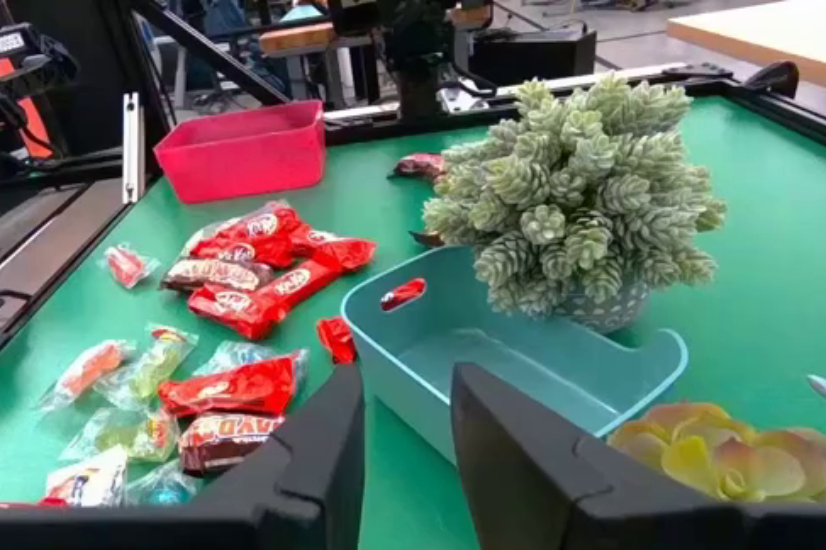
**Question:** To avoid crossing, the arm entering from the image's right edge should take which object, the green spiky plant or the brown candy bar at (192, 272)? Format: JSON
**Answer:** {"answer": "the green spiky plant"}

**Question:** If the brown candy bar slides right in the image, does the sideways gap between it and the green spiky plant get smaller? Format: JSON
**Answer:** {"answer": "yes"}

**Question:** In which direction, right or left, would the pale blue basket at (596, 379) travel across the frame if it were taken away from the middle? Format: JSON
**Answer:** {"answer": "right"}

**Question:** Were the two exactly the same model, which would appear bigger in this gripper's view, the brown candy bar or the green spiky plant? Format: JSON
**Answer:** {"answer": "the green spiky plant"}

